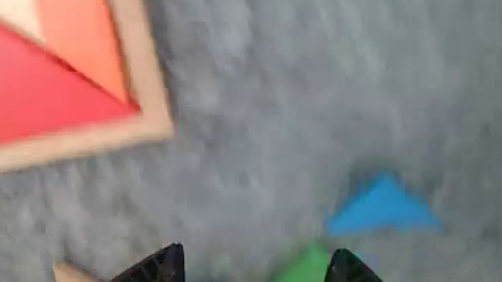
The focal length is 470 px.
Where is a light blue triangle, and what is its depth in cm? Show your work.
Pixel: (384, 207)
Endpoints: (380, 176), (383, 228)
Size in the image = sqrt((383 - 380)^2 + (228 - 176)^2) = 52 px
Real size: about 2.3 cm
Depth = focal length * real size / size in the image = 470 * 2.3 / 52 = 20.8 cm
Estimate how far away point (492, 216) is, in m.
0.210
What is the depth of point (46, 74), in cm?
17.4
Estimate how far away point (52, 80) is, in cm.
17.5
